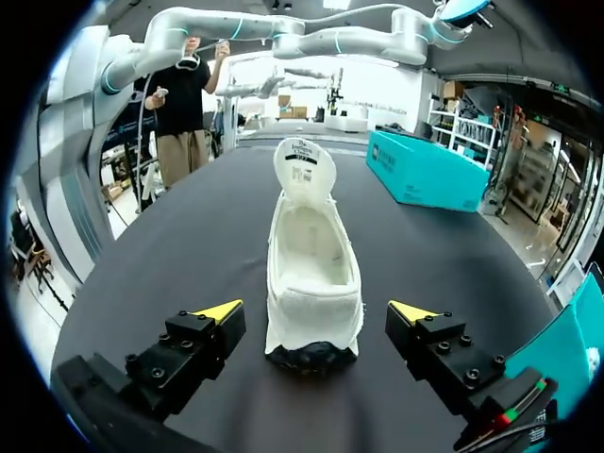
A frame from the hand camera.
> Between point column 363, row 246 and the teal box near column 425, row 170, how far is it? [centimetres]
Around 26.7 centimetres.
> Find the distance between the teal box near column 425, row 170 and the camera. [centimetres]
Around 41.0 centimetres.
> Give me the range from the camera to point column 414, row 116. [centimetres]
372.2 centimetres from the camera.
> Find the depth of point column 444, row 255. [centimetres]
Somewhere near 30.9 centimetres.
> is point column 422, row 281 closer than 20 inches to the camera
yes
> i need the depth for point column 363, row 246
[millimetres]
Estimated at 319 millimetres.
